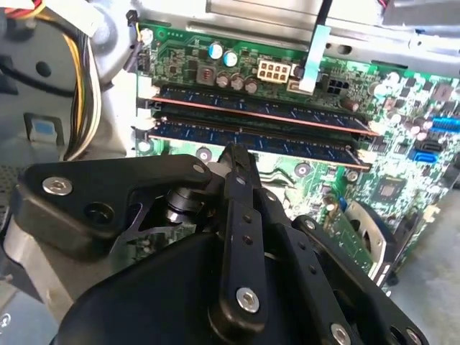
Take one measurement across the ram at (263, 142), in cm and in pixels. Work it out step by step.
True size ≈ 13.0 cm
Edge pixels: (158, 126), (358, 157)
Apparent size = √((358 - 158)² + (157 - 126)²) = 202 px
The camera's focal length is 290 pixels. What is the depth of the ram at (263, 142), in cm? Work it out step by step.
Distance = focal length · true size / apparent size = 290 · 13.0 / 202 = 18.7 cm
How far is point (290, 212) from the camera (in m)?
0.232
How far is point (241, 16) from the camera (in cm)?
18.0
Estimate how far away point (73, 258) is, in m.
0.066
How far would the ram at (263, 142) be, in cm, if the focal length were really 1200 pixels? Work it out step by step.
Distance = focal length · true size / apparent size = 1200 · 13.0 / 202 = 77.2 cm
